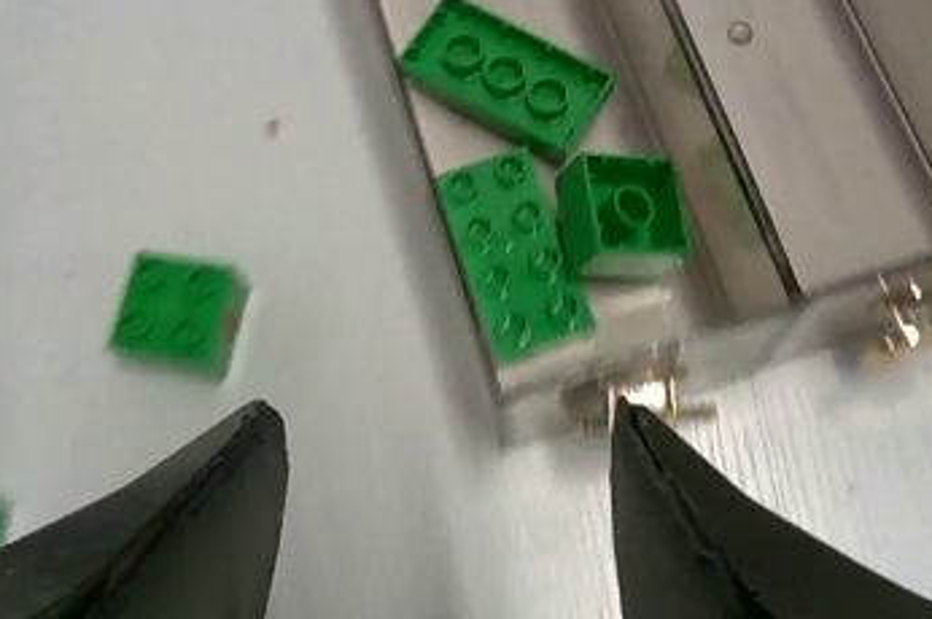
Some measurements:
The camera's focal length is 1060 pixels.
Operator: In the wrist camera image, which vertical direction is the small green brick at <181, 310> from the small green lego at <523, 87>? Reply with down or up.
Robot: Down
Operator: I need to know whether the small green brick at <181, 310> is too wide for fingers that open to 8cm. Is it?
Robot: No
Operator: If the small green lego at <523, 87> were picked up and set down at the small green brick at <181, 310>, which way would it have moved across the image: left or right?
Robot: Left
